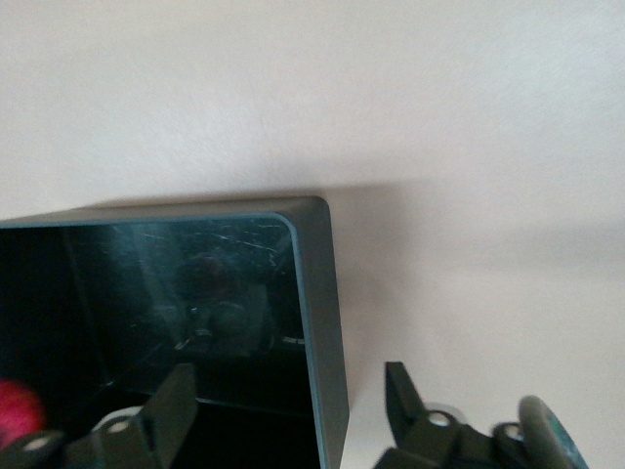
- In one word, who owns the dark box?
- Unknown
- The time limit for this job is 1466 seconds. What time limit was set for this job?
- 1466 seconds
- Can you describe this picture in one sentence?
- A dark, open box with rounded corners and a scuffed inside sits on a plain pale surface, with something red at the left edge and black gripper parts along the bottom.
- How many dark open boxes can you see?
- There is one dark open box.
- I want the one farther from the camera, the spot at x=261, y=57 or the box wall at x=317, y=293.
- Probably the spot at x=261, y=57.
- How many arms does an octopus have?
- Eight arms
